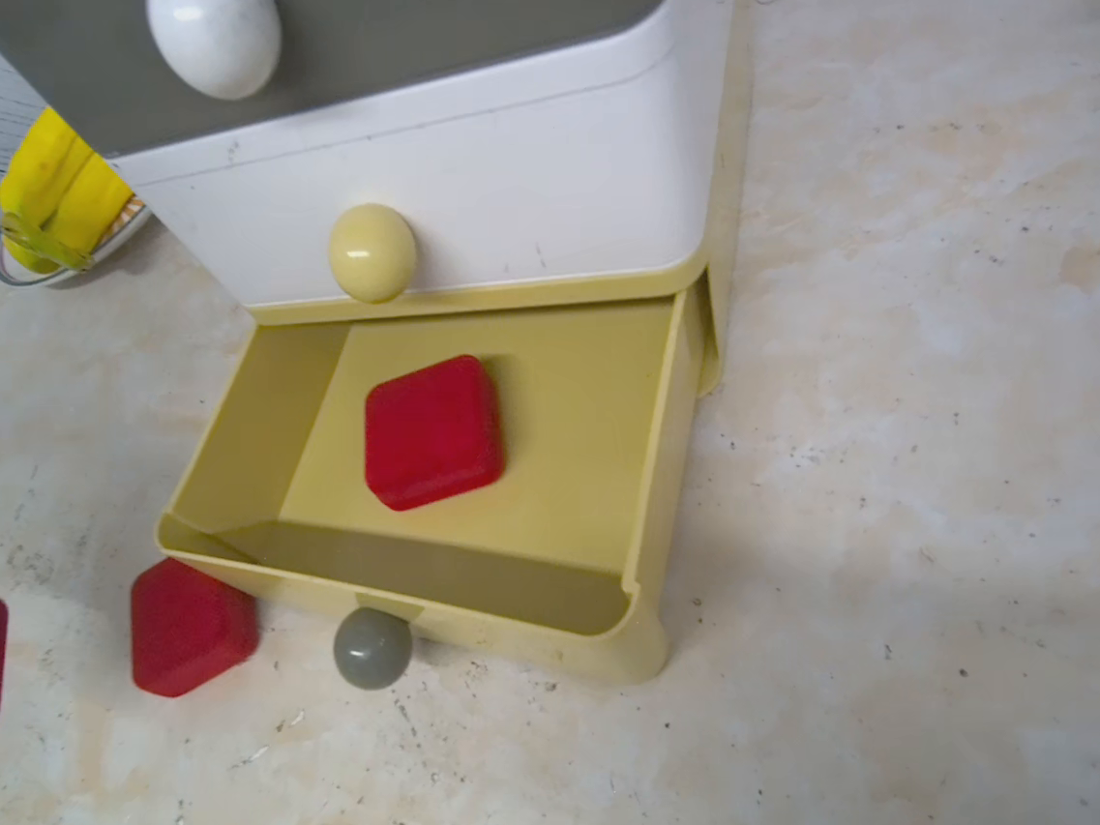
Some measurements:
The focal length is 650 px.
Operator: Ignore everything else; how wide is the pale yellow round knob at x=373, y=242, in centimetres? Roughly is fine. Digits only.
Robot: 3
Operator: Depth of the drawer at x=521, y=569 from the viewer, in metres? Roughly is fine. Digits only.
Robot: 0.26
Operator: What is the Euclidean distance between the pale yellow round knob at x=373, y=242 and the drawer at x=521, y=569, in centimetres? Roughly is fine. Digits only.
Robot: 12
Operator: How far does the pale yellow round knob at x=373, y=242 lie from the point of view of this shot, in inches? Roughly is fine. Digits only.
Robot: 8
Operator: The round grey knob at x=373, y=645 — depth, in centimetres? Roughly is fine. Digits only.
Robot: 23
